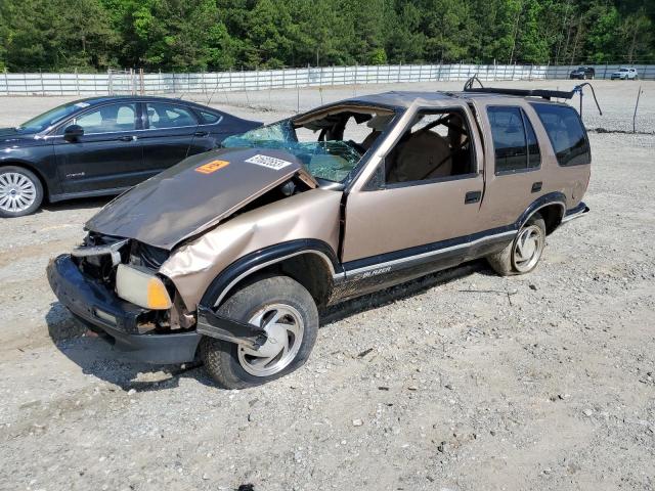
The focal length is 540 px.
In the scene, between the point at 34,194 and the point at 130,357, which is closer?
the point at 130,357

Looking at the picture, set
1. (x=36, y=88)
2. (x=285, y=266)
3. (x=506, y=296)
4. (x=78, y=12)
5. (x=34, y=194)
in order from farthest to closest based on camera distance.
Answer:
(x=78, y=12), (x=36, y=88), (x=34, y=194), (x=506, y=296), (x=285, y=266)

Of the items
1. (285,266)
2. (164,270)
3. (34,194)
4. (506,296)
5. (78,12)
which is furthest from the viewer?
(78,12)

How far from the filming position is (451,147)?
15.9 feet

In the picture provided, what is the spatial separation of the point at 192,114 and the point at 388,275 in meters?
5.12

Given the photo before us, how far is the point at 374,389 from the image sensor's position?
142 inches

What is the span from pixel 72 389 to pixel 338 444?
1.76 meters

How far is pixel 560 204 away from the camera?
5.46 m

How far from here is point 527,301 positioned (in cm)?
503

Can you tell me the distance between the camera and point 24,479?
8.93 ft

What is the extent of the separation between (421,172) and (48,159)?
495 cm

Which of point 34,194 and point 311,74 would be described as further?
point 311,74

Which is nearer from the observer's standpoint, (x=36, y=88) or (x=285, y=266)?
(x=285, y=266)

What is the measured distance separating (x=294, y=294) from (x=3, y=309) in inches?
108

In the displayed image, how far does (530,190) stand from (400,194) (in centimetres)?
172

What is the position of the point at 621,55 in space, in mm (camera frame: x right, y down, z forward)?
(43306, -27942, 79812)

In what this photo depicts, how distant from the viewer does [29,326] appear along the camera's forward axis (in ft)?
14.0

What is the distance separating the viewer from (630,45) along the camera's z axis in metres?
78.1

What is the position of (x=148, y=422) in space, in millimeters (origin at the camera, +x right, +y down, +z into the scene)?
(-1049, 1043, 3186)

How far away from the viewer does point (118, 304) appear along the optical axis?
313cm

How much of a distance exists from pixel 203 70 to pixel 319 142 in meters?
58.1

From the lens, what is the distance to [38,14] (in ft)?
171

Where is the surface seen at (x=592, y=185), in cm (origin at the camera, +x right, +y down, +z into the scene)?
(473, -107, 970)
